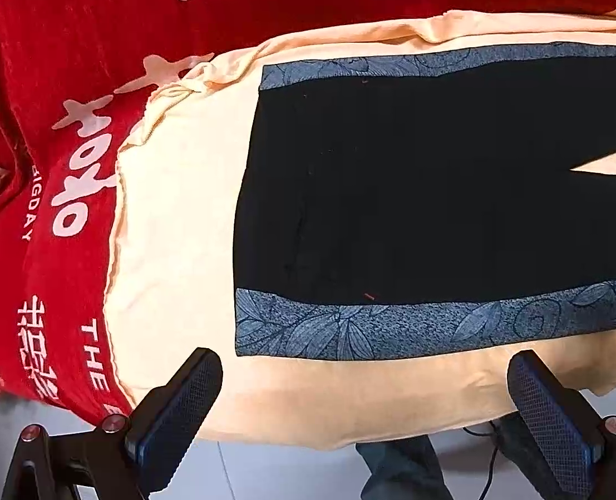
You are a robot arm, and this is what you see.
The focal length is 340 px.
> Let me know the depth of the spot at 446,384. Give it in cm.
29.8 centimeters
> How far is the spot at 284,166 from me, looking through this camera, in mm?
353 millimeters
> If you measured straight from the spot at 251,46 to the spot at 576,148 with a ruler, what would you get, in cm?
44.1 centimeters
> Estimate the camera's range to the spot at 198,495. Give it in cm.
87.4 centimeters
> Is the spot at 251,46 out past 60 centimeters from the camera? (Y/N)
N
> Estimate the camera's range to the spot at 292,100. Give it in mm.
381 millimeters
